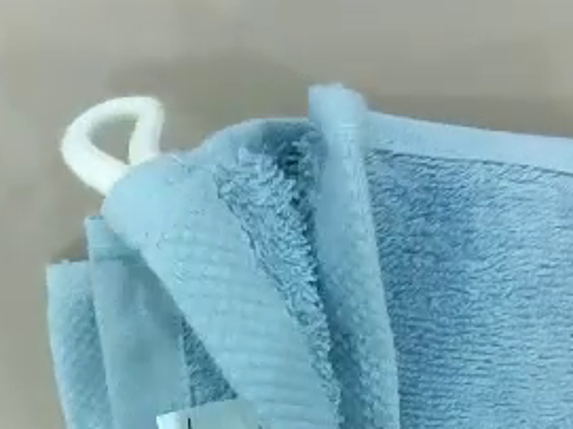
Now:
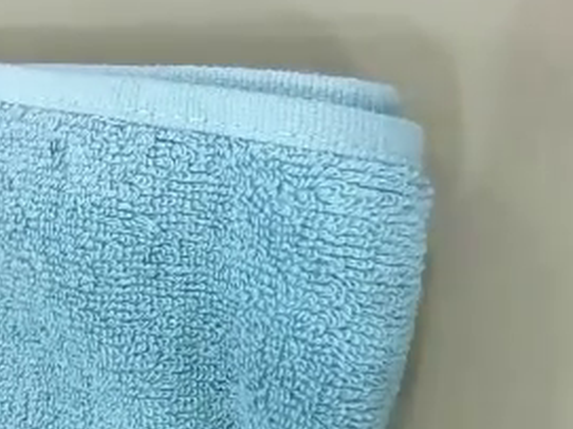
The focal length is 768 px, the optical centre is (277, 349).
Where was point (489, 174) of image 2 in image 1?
out of view
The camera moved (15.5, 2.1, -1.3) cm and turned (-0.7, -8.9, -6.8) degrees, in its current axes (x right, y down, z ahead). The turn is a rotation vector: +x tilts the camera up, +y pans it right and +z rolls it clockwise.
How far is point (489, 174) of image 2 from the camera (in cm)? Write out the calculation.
Same point in image 1: out of view, so can't triangulate
Depth by eye: about 14.5 cm
